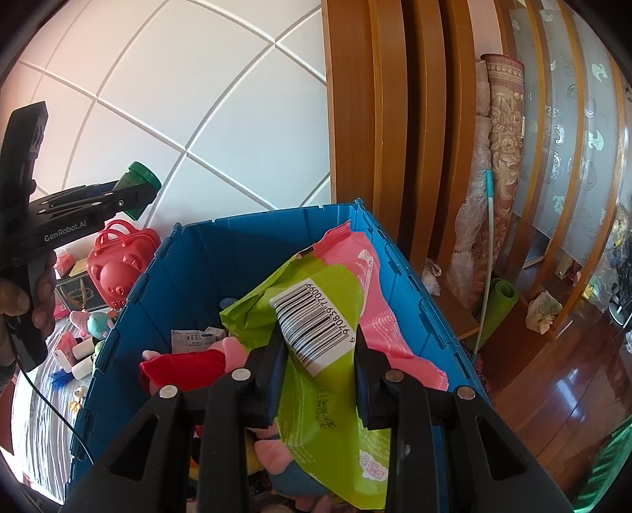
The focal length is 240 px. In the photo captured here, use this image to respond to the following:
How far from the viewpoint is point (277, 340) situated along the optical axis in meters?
0.100

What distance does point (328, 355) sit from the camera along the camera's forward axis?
0.299 ft

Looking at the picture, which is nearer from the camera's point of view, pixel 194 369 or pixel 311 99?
pixel 194 369

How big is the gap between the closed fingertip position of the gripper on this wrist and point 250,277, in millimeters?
465

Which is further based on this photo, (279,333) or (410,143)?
(410,143)

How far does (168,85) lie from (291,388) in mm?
817

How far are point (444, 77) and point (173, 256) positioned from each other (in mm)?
859

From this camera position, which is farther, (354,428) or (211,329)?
(211,329)

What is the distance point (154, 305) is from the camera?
32.6cm

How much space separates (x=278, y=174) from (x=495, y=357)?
145.6 cm

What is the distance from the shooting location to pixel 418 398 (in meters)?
0.063

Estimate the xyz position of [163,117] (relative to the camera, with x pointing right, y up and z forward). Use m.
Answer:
(-0.459, 0.453, 0.522)

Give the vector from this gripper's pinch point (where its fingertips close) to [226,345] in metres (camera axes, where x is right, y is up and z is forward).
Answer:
(-0.109, -0.058, 0.141)

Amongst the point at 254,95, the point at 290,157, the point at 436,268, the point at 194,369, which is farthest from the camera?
the point at 436,268

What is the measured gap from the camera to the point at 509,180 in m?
0.701

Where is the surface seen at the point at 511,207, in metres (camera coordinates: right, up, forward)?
(0.855, 0.264, 0.782)

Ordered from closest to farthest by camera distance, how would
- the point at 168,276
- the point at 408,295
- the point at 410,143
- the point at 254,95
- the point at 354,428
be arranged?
the point at 354,428
the point at 408,295
the point at 168,276
the point at 254,95
the point at 410,143

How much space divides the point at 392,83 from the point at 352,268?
637 millimetres

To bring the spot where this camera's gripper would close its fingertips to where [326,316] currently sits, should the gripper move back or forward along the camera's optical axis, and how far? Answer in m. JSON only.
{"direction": "back", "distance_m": 0.031}

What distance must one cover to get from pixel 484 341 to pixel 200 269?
141.1 cm

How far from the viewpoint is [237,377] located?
76 mm

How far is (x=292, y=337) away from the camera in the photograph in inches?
3.80

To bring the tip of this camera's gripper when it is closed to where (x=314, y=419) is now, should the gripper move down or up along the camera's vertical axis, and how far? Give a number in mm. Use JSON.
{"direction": "down", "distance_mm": 29}

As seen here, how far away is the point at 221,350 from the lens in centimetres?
28.6

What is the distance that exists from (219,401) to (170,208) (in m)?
0.814

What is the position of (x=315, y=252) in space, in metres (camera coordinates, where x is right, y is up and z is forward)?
(0.000, 0.009, 0.134)

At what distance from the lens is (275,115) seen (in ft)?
2.023
